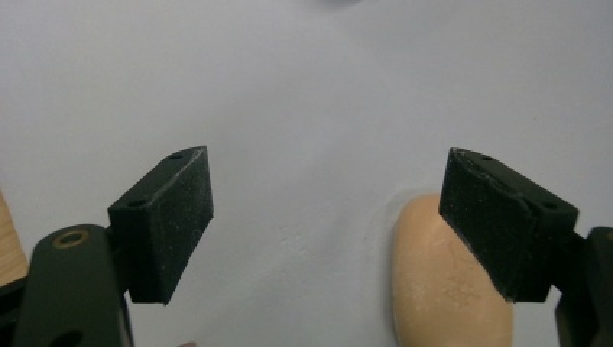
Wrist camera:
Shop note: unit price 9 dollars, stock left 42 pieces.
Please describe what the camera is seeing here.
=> Two dark gripper jaws are open above a plain pale surface, with a rounded peach-coloured bar that looks like soap partly behind the right jaw. Small parts of other things show at the top and bottom edges, and there is a bit of wood-coloured surface at the left.
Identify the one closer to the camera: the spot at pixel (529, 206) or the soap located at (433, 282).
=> The spot at pixel (529, 206).
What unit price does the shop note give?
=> 9 dollars
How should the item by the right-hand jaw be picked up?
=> Grip it gently but securely by its sides, and keep it dry so it doesn't slip.
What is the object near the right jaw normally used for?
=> Washing hands or skin
